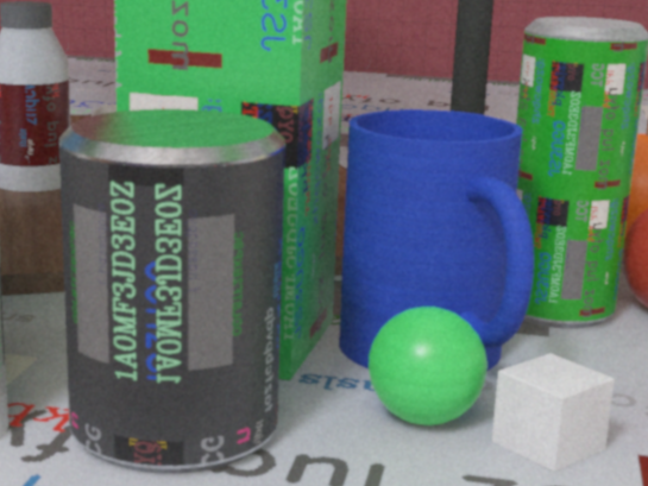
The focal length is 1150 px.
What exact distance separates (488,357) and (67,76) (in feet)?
1.11

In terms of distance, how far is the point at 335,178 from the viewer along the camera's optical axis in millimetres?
494

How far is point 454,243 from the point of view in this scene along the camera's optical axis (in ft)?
1.46

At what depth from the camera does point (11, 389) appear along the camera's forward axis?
0.44m

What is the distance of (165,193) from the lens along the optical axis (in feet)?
1.14

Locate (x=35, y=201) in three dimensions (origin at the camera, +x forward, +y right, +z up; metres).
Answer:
(0.661, -0.167, 0.024)

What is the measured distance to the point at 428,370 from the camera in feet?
1.31

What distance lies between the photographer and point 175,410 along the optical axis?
0.37 metres

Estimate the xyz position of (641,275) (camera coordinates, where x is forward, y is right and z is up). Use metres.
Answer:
(0.526, 0.144, -0.015)

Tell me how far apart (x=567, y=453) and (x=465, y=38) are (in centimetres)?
24.0

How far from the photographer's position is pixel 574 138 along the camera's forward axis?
0.49m

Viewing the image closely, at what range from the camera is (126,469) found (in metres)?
0.38

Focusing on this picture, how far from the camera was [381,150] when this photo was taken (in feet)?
1.45

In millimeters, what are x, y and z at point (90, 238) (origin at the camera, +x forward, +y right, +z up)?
(358, -73, 2)

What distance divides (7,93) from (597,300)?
0.36 m

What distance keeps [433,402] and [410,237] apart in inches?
2.86
